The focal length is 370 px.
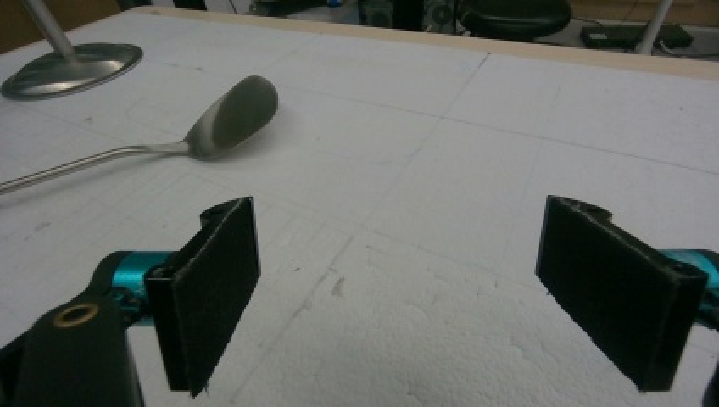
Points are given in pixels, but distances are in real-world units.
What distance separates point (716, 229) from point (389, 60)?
28.2cm

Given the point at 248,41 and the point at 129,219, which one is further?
the point at 248,41

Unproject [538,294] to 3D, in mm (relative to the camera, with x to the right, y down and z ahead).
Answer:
(81, 41, 167)

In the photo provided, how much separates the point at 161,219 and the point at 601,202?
0.843 ft

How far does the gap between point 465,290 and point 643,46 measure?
187.0cm

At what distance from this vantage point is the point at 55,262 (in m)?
0.208

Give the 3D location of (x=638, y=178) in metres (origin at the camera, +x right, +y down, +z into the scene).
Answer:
(0.164, -0.014, 0.214)

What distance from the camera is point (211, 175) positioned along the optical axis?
0.835 feet

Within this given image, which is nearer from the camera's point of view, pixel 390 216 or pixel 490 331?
pixel 490 331

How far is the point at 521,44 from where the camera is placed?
36.7 cm

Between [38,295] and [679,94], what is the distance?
1.437 ft

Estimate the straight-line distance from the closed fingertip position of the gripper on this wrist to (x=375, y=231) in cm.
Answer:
9.1

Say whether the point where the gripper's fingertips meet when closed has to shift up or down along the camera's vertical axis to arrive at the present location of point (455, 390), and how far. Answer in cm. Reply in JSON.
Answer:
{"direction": "down", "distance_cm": 6.6}

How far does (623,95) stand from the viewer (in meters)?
0.281

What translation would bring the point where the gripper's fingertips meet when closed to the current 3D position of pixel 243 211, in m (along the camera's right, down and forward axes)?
(-0.038, -0.005, -0.021)

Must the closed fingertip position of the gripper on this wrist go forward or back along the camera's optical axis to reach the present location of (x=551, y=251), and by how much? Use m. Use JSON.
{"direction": "back", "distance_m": 0.019}

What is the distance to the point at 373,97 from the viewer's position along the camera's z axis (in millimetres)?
313

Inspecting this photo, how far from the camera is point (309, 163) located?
25.4 centimetres

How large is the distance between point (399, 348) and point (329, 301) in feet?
0.129

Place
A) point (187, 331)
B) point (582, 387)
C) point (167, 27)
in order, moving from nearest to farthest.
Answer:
point (187, 331), point (582, 387), point (167, 27)

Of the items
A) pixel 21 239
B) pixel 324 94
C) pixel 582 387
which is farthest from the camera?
pixel 324 94

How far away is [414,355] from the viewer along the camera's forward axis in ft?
0.498

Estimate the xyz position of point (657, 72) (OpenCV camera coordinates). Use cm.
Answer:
(24.8, -10.9, 30.4)

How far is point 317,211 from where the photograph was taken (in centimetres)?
21.9

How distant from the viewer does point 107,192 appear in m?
0.252

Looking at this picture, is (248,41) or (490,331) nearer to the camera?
(490,331)

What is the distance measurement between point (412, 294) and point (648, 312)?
11.3cm
